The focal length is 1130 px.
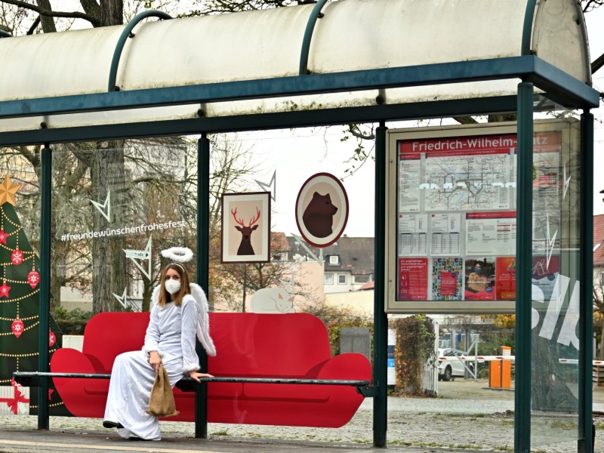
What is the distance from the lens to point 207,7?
1696 centimetres

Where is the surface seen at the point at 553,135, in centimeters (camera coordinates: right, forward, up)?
(175, 788, 63)

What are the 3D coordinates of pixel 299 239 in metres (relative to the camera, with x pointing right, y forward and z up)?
(-0.02, 9.06, -0.11)

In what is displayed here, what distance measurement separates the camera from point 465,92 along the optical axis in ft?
28.1

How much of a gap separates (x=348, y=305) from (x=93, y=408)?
2468 millimetres

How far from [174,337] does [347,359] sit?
4.64ft

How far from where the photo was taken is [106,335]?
379 inches

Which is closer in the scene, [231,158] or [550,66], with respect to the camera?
[550,66]

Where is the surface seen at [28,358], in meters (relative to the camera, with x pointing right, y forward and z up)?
(-2.45, 10.08, -1.18)

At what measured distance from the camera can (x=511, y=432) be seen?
27.7 feet

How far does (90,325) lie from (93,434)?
3.15 ft

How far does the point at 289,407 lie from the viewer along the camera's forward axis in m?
9.00

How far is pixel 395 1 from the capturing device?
27.0 feet

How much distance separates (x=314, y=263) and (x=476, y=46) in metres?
2.31

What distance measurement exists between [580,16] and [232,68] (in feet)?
8.61

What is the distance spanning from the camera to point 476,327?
8510 millimetres

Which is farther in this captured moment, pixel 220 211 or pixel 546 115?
pixel 220 211

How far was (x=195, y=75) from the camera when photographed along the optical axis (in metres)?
8.78

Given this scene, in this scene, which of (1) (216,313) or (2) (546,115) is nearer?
(2) (546,115)

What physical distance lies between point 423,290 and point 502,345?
708 millimetres

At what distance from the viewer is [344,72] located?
7791mm
